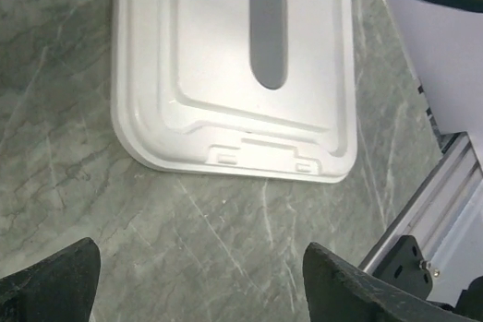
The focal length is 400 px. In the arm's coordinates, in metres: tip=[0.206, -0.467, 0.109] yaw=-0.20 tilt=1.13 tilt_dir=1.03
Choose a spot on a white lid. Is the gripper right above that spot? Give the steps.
White lid: at (201, 29)
Where the gripper would land: (105, 250)
Error right in the image: about 0.050 m
Error up in the image: about 0.145 m
Image right, in the arm's axes = (cos(yaw), sin(yaw)) = (cos(-0.20), sin(-0.20)) = (0.980, -0.199)
Image up, in the arm's axes = (-sin(yaw), cos(yaw)) = (0.199, 0.980)
Move = error right * image right + error up * image up = 0.050 * (0.980, -0.199) + 0.145 * (0.199, 0.980) = (0.078, 0.132) m
Goal = tip + move = (0.206, -0.467) + (0.078, 0.132) = (0.284, -0.335) m
Distance to move = sqrt(0.078^2 + 0.132^2) = 0.153 m
Lined up (within 0.02 m)? 0.153 >= 0.02, so no
